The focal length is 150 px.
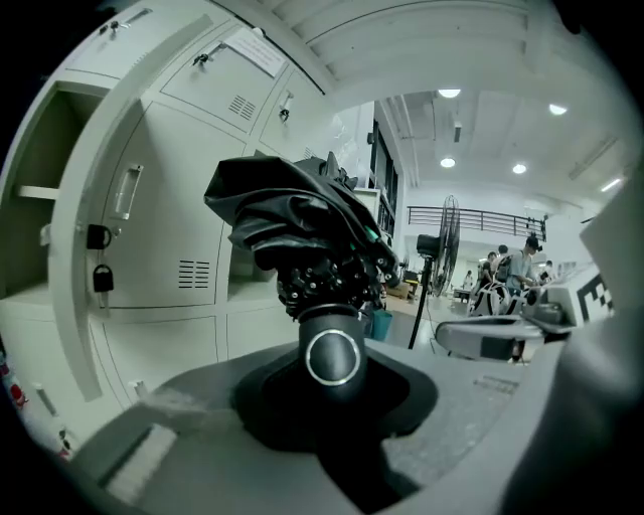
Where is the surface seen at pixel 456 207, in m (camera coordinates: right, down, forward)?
(0.889, -0.349, 0.806)

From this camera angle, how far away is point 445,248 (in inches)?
36.79

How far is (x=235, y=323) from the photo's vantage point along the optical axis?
0.357m

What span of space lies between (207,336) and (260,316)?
0.157m

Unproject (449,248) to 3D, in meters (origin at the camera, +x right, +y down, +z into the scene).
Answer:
(0.881, -0.073, 0.895)

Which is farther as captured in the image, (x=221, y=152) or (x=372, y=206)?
(x=372, y=206)

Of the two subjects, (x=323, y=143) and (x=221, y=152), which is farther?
(x=323, y=143)

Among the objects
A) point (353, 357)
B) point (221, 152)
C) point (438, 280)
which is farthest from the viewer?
point (438, 280)

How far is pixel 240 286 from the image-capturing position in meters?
0.528

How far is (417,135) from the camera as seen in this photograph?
10.468 ft

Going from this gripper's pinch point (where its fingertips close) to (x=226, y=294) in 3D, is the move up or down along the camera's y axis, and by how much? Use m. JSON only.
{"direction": "down", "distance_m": 0.034}

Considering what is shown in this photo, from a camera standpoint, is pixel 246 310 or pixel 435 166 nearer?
pixel 246 310

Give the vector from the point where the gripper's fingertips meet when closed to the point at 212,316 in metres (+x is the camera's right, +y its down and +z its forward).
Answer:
(-0.278, 0.085, 0.196)

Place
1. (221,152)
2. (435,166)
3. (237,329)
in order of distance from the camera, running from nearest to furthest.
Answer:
(221,152), (237,329), (435,166)

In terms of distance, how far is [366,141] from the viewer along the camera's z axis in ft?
6.064

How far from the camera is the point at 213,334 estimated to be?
12.10 inches

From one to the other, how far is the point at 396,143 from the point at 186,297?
5.015 metres

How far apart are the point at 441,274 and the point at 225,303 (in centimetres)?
126.5

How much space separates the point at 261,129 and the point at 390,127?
166.45 inches

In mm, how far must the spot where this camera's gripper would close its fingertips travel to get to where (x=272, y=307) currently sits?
398

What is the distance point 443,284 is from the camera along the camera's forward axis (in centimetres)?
94.3

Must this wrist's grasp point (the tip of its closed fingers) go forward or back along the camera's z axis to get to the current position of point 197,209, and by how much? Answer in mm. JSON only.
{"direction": "forward", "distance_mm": 150}

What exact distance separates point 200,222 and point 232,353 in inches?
13.96

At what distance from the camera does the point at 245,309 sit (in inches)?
14.91

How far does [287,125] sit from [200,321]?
621 millimetres

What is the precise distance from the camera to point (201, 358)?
27.7cm

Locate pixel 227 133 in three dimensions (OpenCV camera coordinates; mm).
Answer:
(-235, -308, 268)
